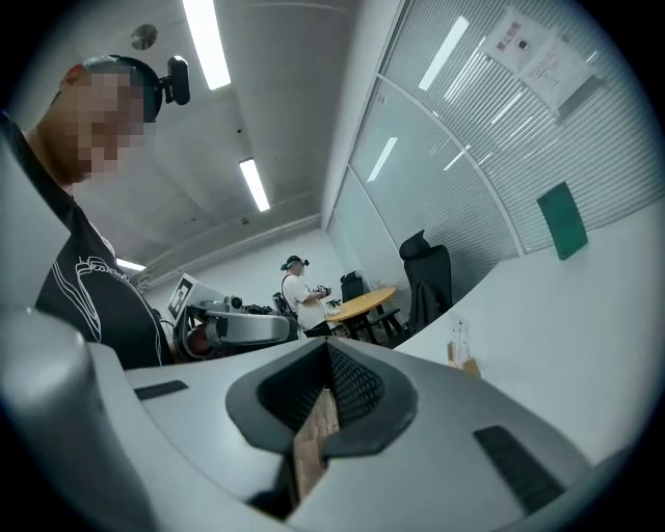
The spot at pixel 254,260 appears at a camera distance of 13.0 ft.
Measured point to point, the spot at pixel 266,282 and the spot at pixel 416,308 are 12.1 ft apart.
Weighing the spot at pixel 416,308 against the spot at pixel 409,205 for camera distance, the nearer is the spot at pixel 416,308.
